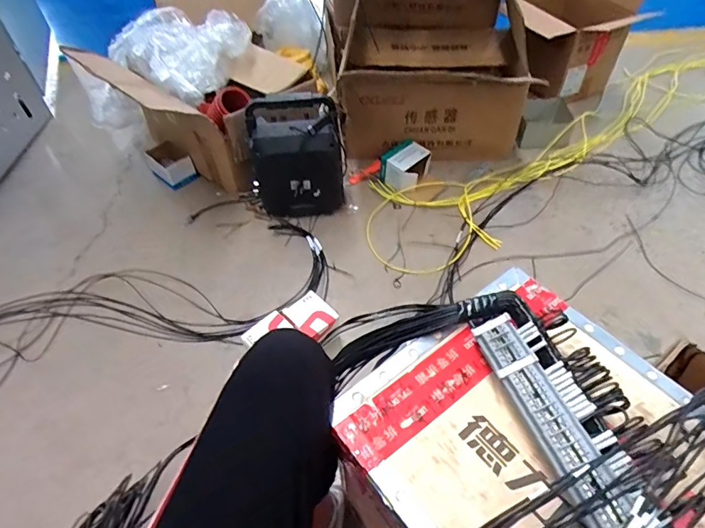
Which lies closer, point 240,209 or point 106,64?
point 106,64

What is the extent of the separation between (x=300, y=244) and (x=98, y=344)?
525mm

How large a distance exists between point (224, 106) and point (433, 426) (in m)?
1.06

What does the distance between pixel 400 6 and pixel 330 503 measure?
136.1cm

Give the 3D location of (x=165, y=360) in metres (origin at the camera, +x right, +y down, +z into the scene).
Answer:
(-0.408, 0.210, 0.982)

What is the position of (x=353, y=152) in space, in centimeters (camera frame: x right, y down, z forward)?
(0.3, -35.7, 143.6)

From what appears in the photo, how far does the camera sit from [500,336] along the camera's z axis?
49.5cm

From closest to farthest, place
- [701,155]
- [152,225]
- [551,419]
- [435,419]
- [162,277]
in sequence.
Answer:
[551,419] → [435,419] → [162,277] → [152,225] → [701,155]

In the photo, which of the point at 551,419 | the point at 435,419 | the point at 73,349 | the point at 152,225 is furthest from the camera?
the point at 152,225

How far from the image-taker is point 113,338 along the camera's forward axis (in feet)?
3.33

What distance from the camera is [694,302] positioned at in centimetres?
108.4

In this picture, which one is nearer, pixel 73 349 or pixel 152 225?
pixel 73 349

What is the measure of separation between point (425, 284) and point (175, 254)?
0.69 meters

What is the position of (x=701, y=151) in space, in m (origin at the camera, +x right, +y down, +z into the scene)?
(1.159, -0.374, 1.495)

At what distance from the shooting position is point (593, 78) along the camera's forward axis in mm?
1759

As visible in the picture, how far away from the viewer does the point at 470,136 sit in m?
1.41

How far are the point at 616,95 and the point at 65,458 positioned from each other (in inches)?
80.86

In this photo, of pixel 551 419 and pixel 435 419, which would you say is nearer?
pixel 551 419

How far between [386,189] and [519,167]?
0.43 metres

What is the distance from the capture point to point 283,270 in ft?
3.79

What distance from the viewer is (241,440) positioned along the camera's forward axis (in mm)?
439

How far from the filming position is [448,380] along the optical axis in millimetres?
517

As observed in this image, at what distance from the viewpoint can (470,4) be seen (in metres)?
1.41
